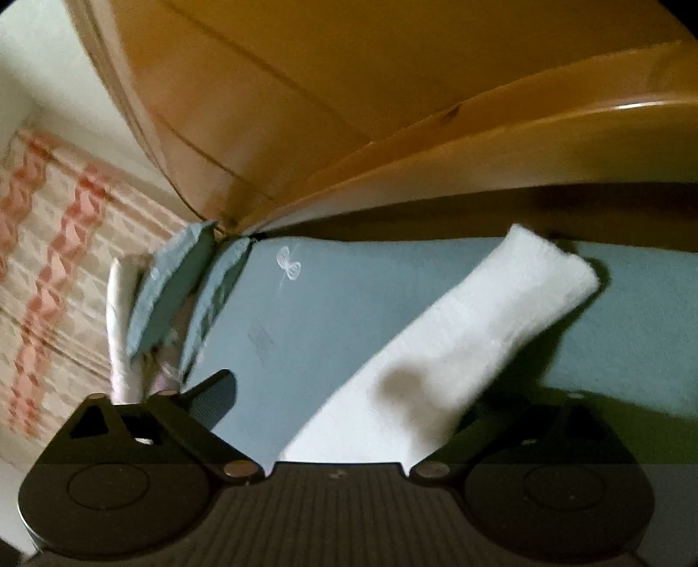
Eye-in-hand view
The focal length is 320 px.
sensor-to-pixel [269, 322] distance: 15.2 inches
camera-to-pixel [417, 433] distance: 4.8 inches
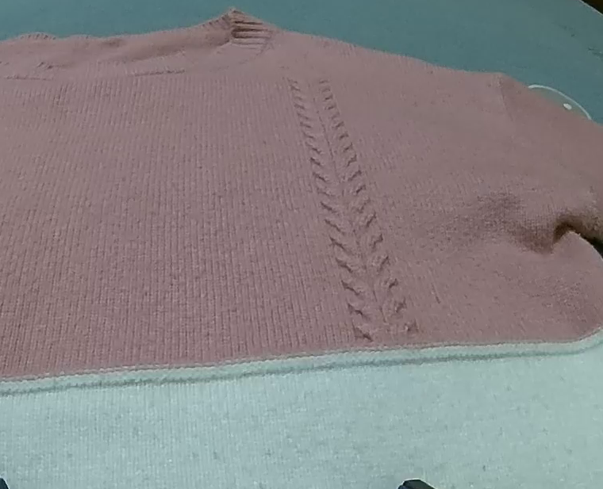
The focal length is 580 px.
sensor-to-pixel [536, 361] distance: 7.2 inches
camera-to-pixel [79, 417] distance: 5.8 inches
